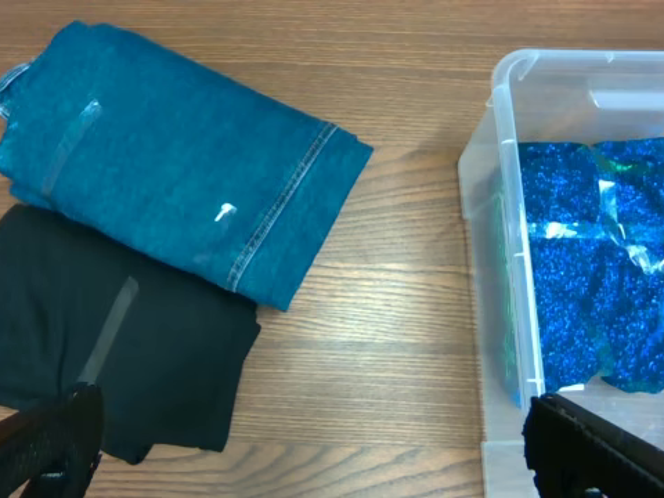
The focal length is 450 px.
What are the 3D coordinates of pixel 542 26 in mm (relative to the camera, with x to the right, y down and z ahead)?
(232, -244, 498)

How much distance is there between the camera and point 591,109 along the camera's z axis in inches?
14.83

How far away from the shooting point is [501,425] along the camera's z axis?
0.395 m

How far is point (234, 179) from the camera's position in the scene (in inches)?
15.14

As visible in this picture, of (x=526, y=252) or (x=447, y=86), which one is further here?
(x=447, y=86)

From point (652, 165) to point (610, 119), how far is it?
6.2cm

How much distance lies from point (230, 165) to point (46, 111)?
6.31 inches

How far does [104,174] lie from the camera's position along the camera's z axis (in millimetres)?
372

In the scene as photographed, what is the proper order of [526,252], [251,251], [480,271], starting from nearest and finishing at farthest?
[526,252], [251,251], [480,271]

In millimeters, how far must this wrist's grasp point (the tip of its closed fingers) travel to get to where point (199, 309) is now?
295

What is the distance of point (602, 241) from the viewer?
381 millimetres

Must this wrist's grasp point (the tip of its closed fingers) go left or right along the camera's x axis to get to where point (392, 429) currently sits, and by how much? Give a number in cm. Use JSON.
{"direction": "right", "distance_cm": 5.7}

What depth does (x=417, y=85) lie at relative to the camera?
1.553 ft

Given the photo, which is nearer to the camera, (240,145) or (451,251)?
(240,145)

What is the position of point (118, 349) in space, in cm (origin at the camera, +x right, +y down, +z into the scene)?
(-17.4, 8.2, 35.9)

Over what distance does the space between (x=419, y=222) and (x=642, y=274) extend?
0.191 meters

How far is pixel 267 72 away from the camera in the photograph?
46.6cm

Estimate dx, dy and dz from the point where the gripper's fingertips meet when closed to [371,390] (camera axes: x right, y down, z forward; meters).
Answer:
(0.039, 0.093, 0.309)

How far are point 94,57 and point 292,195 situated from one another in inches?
8.42

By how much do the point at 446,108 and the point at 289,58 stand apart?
0.563ft

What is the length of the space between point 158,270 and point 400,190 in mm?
238

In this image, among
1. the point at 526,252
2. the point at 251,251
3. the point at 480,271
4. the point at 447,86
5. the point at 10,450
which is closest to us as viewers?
the point at 10,450

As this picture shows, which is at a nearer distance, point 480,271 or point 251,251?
point 251,251

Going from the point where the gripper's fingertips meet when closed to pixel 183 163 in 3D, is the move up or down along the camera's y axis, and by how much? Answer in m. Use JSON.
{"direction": "up", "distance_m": 0.107}

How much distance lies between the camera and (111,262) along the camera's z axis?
14.59 inches

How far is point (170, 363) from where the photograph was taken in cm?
36.0

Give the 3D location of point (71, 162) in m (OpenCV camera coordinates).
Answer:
(-0.220, -0.073, 0.370)
